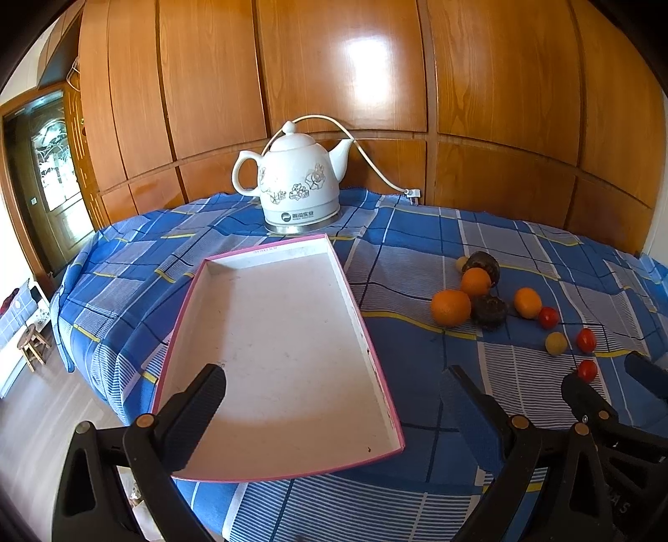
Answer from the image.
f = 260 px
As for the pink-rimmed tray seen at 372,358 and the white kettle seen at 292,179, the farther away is the white kettle.
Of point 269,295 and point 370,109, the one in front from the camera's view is point 269,295.
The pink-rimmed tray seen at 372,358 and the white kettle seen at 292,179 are 12.6 inches apart.
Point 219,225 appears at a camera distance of 18.9 inches.
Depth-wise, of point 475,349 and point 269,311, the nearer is point 475,349.
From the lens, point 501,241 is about 15.0 inches away.
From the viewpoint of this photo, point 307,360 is 8.9 inches away.
